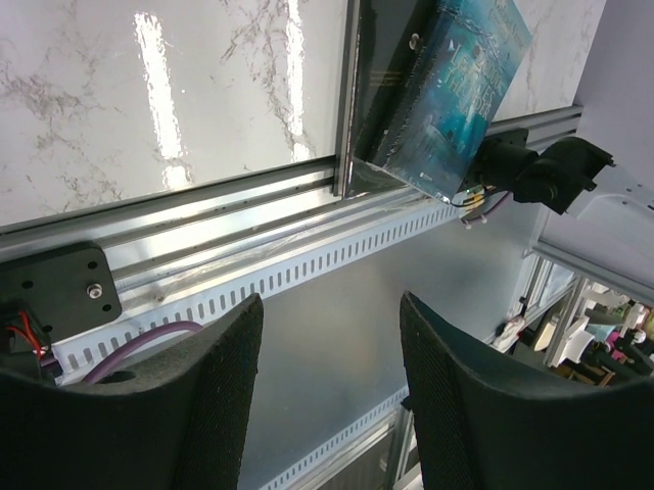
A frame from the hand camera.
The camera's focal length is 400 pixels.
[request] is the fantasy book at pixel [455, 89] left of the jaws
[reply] no
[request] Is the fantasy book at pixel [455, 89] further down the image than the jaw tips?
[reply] No.
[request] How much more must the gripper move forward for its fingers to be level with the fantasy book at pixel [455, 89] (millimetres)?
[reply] It's 304mm.
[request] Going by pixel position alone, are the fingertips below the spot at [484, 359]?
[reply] No.
